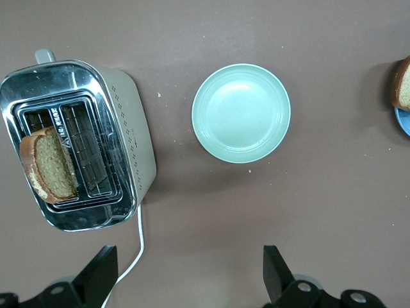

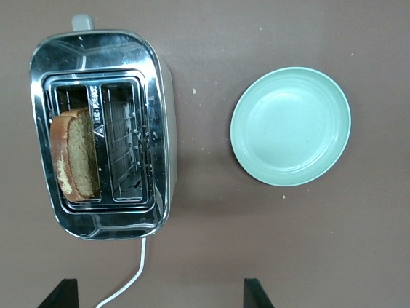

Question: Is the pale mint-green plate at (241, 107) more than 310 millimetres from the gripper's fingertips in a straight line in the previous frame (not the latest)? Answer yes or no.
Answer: yes

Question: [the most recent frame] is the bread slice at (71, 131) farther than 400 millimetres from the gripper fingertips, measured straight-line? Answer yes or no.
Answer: no

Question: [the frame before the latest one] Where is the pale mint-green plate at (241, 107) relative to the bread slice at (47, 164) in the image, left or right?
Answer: right

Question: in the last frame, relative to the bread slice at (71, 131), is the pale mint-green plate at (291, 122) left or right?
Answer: right

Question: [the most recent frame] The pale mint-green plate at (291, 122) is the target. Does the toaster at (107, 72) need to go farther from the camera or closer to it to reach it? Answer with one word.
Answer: farther

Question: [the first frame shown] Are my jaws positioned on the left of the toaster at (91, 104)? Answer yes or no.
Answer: no

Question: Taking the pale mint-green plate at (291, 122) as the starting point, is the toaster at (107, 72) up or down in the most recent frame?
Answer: up

